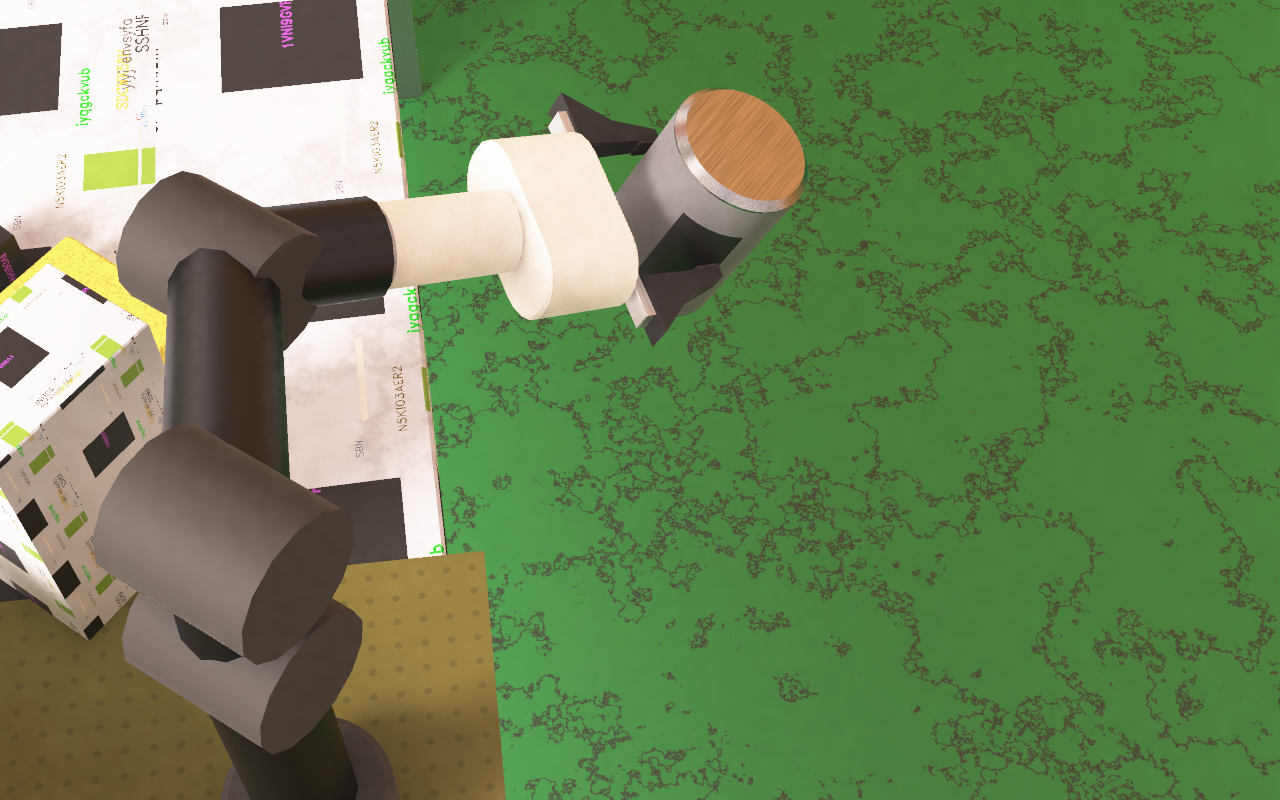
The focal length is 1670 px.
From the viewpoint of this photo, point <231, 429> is 2.0 feet away.
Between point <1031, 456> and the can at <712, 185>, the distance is 3.5 feet.
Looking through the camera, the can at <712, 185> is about 2.6 feet away.
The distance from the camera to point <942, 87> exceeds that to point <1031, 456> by 1.0 feet.
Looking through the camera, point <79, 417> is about 2.5 feet away.
